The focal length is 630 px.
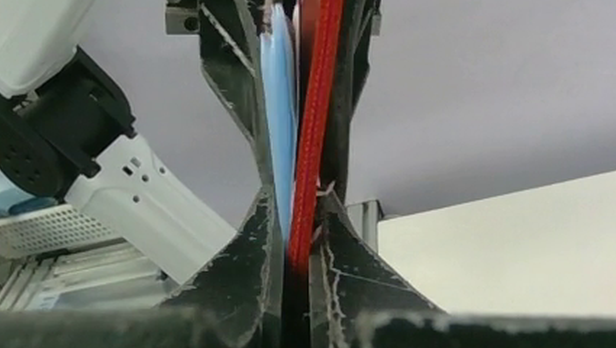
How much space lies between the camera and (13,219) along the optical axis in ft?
3.043

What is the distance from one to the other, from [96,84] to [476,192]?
0.524 metres

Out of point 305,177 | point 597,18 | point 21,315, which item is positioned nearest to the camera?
point 21,315

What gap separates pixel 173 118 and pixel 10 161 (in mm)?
355

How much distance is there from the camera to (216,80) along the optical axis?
21.3 centimetres

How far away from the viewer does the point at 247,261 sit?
0.097 m

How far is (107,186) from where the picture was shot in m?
0.455

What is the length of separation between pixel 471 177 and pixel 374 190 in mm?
126

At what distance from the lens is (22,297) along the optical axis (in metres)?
0.927

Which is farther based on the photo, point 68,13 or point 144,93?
point 144,93

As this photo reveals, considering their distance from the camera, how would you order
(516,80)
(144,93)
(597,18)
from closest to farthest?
(597,18) < (516,80) < (144,93)

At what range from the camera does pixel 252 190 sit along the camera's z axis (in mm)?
841

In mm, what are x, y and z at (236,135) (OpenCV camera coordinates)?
(-90, -50, 794)

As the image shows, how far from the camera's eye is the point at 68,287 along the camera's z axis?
0.912m

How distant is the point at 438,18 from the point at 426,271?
282mm

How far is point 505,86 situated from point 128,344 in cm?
74.0

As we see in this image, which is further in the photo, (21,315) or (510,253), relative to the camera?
(510,253)

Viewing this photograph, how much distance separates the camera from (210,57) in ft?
0.699

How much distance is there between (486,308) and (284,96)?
576mm

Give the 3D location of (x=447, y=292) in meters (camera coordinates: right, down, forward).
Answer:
(0.147, 0.123, 0.672)

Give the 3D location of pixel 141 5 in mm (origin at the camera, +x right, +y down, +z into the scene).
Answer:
(-191, -194, 704)

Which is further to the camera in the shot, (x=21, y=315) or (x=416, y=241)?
(x=416, y=241)

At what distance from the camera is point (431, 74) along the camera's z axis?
2.380ft
